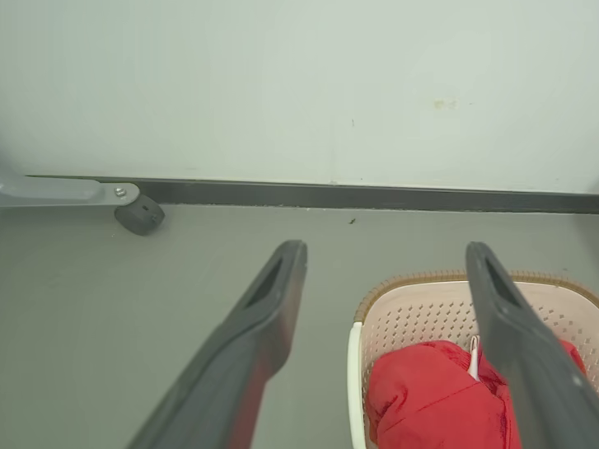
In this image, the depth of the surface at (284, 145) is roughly 60.8 cm.
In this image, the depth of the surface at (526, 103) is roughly 52.2 cm.
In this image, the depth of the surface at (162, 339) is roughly 53.5 cm.
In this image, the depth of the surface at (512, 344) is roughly 7.5 cm.
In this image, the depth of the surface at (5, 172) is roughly 60.9 cm.
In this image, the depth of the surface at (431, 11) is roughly 45.5 cm.
